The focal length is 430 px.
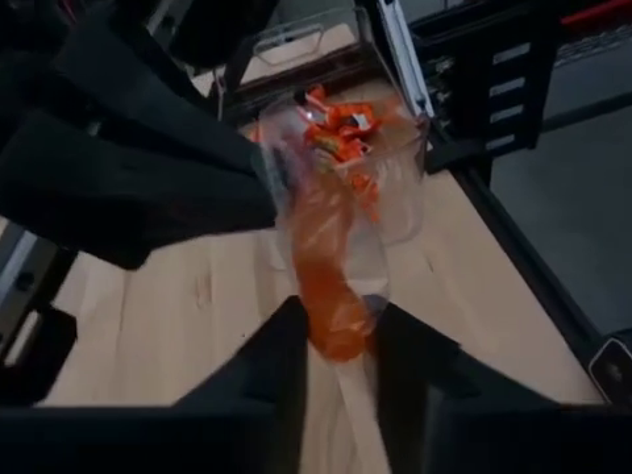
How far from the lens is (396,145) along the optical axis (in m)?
0.432

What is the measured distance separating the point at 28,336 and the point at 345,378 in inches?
8.23

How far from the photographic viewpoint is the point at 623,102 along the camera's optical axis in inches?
63.45

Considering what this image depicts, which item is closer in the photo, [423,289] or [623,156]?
[423,289]

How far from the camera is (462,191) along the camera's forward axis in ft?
1.272

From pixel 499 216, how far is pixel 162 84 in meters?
0.311

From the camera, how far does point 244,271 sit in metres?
0.387

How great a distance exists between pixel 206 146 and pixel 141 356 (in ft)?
0.992

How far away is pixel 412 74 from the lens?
1.507 ft

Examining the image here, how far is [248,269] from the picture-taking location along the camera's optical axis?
1.276 feet

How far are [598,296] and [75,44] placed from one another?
1.334 metres

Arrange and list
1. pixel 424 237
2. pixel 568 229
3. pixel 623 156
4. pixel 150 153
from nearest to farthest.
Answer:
pixel 150 153
pixel 424 237
pixel 568 229
pixel 623 156

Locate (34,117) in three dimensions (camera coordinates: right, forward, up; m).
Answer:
(-0.075, 0.108, 0.032)

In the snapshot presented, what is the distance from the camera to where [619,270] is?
1192mm

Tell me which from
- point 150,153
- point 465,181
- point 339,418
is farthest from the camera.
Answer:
point 465,181

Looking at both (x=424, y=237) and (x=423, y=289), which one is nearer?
(x=423, y=289)

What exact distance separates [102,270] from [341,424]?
0.301 metres

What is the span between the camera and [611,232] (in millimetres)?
1274

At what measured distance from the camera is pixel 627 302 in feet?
3.711

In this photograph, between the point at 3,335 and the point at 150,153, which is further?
the point at 3,335

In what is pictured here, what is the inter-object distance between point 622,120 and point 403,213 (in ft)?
5.215

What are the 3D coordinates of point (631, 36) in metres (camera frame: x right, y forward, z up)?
(1.146, 1.619, 0.732)

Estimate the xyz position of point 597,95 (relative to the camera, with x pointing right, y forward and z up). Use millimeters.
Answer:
(1053, 1659, 532)
